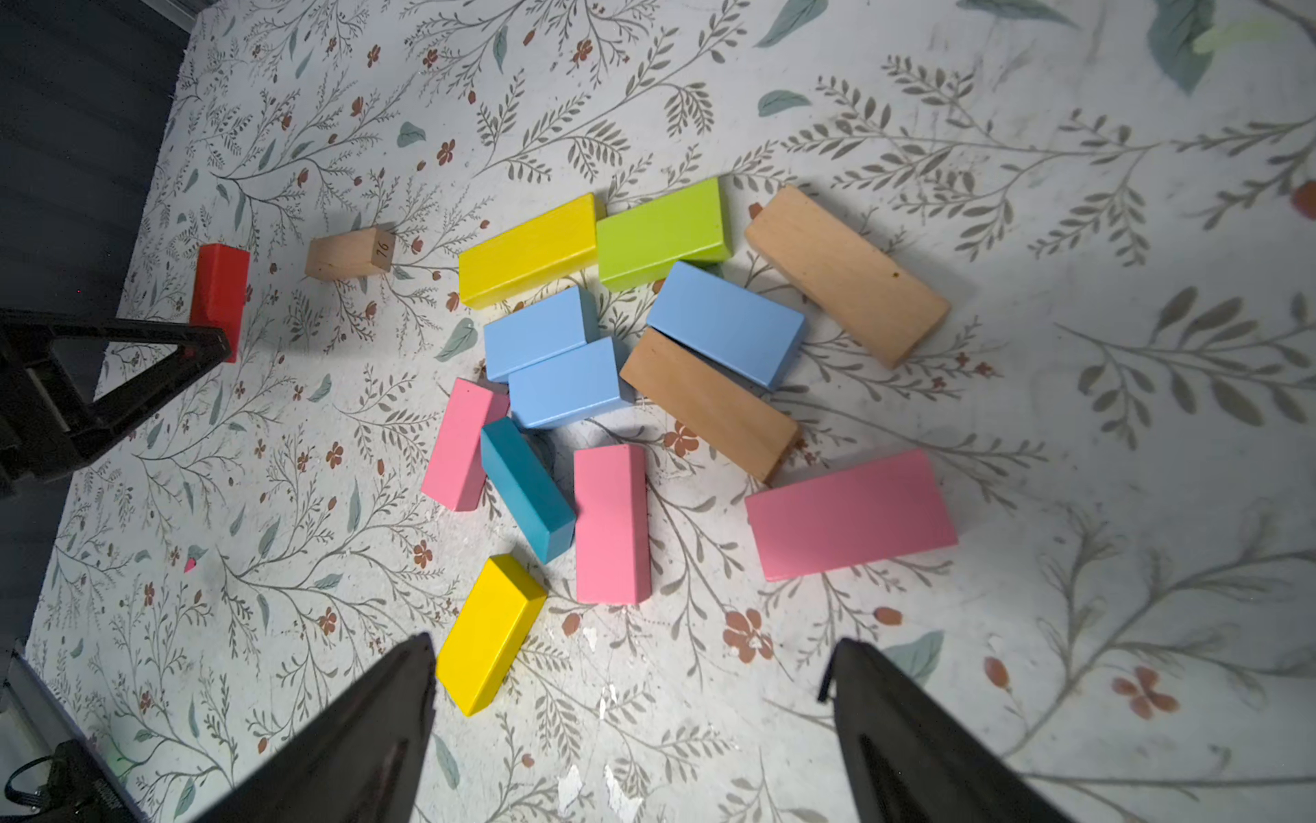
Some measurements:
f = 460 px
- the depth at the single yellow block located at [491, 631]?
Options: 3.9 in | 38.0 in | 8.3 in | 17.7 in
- 8.3 in
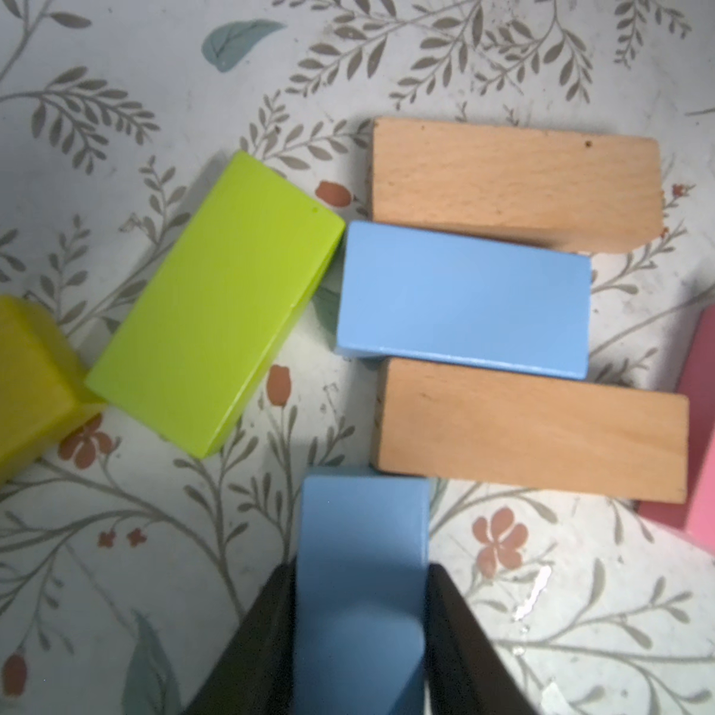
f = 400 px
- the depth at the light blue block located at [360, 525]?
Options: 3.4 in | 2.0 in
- 3.4 in
